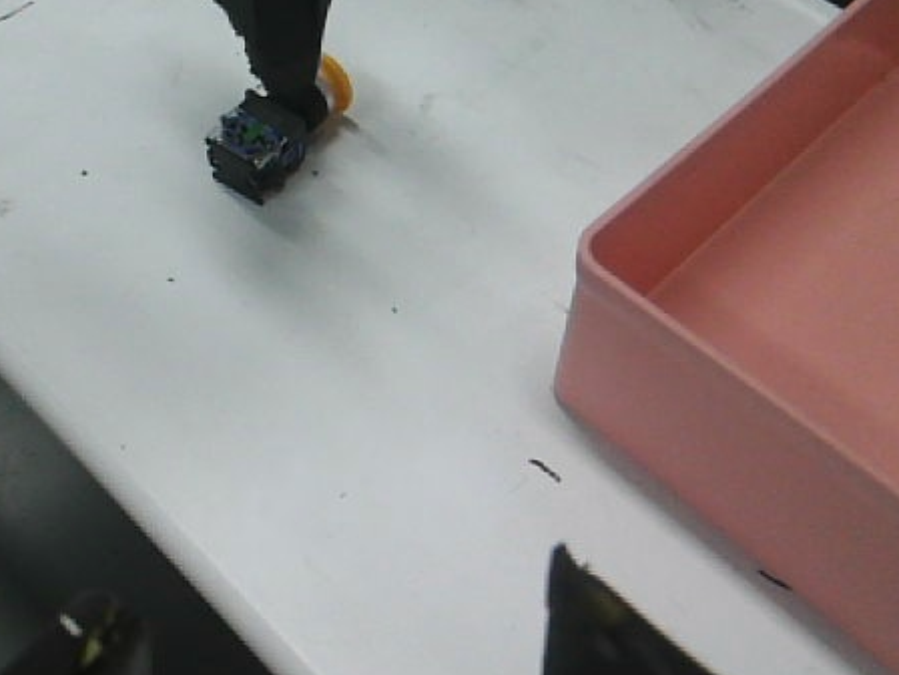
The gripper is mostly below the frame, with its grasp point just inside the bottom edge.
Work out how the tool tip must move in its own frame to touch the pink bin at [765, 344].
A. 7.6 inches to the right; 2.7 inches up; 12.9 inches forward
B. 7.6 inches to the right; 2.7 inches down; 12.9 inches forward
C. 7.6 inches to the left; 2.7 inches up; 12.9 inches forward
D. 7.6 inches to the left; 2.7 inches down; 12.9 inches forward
B

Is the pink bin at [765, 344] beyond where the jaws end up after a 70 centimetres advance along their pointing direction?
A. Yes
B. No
B

